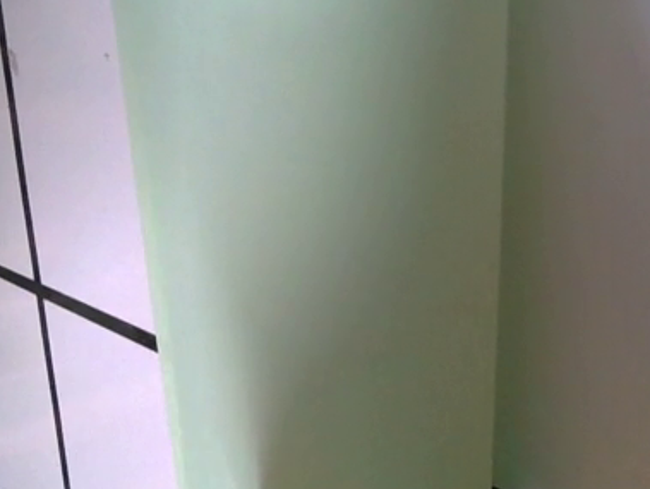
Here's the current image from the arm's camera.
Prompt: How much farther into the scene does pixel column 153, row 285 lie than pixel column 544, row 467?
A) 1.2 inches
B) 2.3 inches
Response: B)

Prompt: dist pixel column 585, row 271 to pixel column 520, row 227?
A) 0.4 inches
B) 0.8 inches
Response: A)

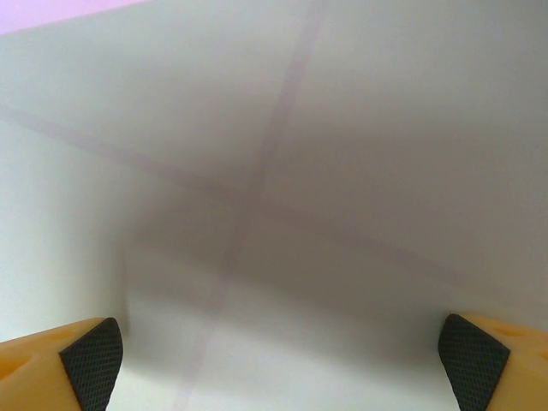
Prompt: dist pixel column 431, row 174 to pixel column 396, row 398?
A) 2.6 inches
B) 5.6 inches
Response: A)

